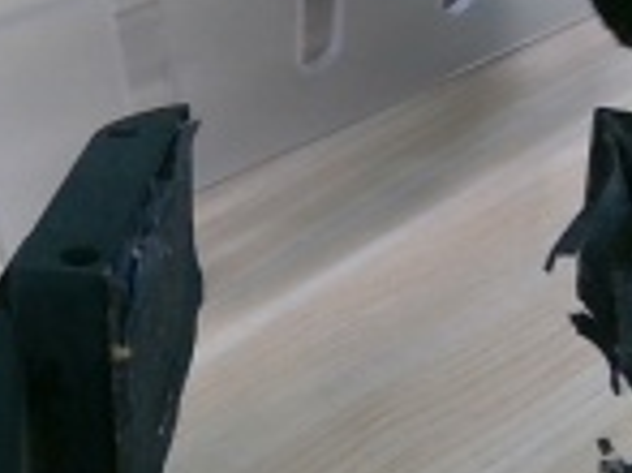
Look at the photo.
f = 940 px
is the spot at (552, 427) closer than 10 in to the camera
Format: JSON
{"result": true}
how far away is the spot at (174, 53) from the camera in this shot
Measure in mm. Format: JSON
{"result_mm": 171}
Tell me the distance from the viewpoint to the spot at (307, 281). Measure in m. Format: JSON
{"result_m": 0.206}
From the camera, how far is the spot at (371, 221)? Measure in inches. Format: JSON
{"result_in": 8.5}
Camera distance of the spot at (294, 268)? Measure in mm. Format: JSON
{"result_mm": 207}
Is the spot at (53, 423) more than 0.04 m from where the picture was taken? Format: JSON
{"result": true}
